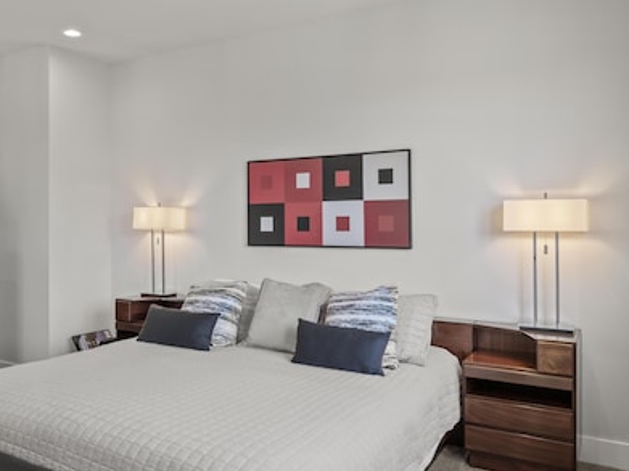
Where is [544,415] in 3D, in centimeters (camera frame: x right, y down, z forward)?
(114, 90, 310)

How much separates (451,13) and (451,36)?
0.46 ft

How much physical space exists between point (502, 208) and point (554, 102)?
2.20ft

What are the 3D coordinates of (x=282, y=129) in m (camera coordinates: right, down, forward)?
(-0.25, -0.80, 4.37)

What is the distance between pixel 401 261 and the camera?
3932 millimetres

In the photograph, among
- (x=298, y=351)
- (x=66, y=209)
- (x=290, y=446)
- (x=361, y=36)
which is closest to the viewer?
(x=290, y=446)

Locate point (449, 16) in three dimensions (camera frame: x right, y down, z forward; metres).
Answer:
(0.85, -1.39, 3.74)

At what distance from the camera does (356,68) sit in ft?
13.3

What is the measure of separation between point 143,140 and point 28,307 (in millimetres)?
1715

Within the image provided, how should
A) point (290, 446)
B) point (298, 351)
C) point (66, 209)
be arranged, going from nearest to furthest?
point (290, 446) → point (298, 351) → point (66, 209)

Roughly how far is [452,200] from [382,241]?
54cm

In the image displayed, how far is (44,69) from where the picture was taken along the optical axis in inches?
181

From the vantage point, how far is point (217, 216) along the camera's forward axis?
4.66 m

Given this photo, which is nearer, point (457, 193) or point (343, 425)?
point (343, 425)

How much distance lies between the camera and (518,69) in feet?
11.7

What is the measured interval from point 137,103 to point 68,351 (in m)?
2.21

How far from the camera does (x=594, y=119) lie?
3386mm

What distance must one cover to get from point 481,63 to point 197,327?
238cm

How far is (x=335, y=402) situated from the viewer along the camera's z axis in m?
2.55

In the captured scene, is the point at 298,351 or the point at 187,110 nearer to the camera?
the point at 298,351

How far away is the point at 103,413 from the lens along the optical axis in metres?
2.27

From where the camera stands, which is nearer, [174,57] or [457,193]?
[457,193]

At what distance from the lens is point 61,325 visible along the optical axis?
4752 millimetres
